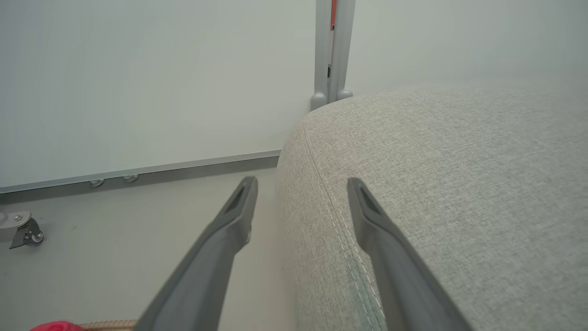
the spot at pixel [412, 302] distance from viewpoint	0.057 m
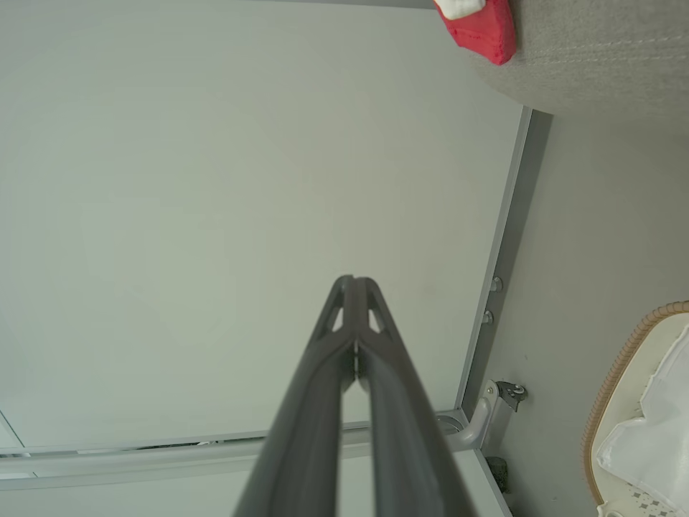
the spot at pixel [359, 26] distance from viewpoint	0.586 m
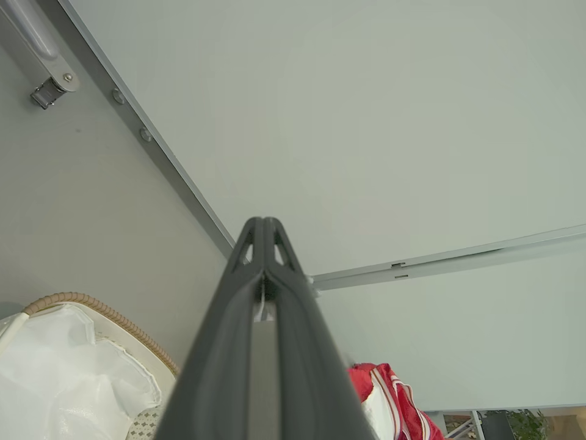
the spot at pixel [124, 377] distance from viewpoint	0.407 m
